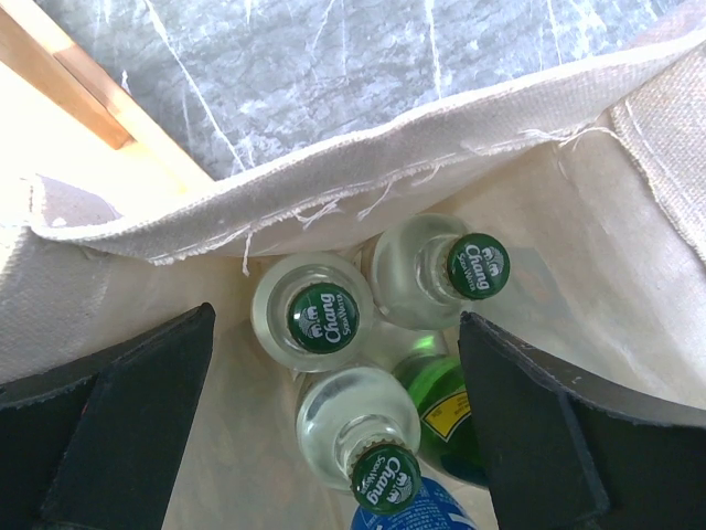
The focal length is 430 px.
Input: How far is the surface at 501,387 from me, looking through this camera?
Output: Approximately 10.5 centimetres.
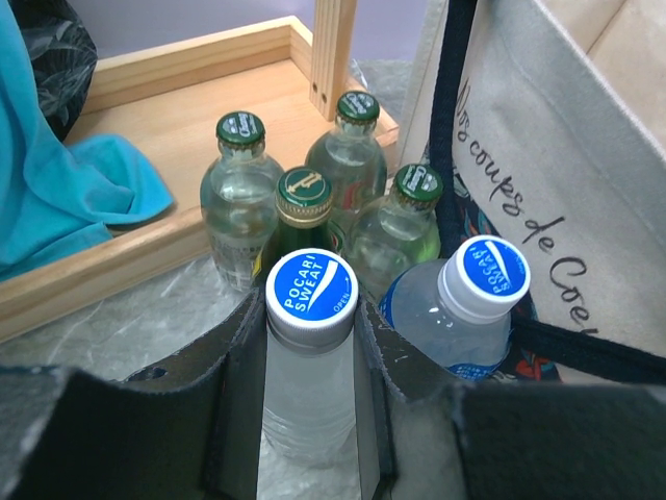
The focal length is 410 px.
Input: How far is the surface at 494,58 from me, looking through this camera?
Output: Approximately 19.4 centimetres.
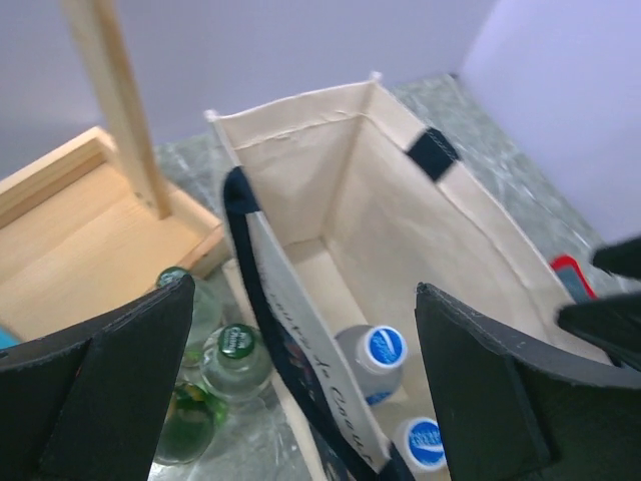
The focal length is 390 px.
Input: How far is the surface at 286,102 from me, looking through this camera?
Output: Approximately 29.6 centimetres.
